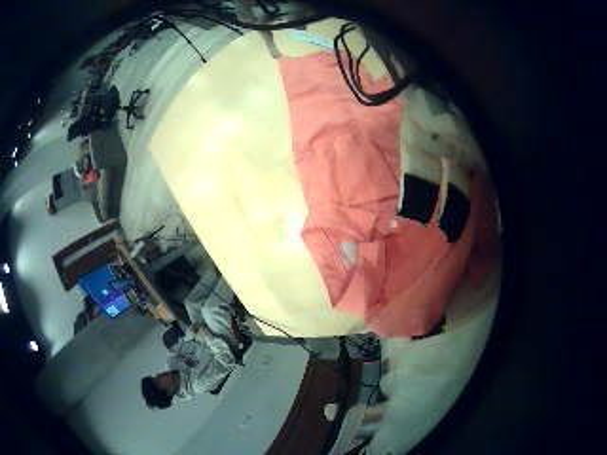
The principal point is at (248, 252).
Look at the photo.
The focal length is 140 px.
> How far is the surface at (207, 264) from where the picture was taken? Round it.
171 centimeters
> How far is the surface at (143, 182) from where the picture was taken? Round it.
165 centimeters
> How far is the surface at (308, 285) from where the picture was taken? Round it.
30 centimeters
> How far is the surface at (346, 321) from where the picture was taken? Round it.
29 centimeters
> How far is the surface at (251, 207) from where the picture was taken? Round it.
28 centimeters
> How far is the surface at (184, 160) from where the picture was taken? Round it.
29 centimeters
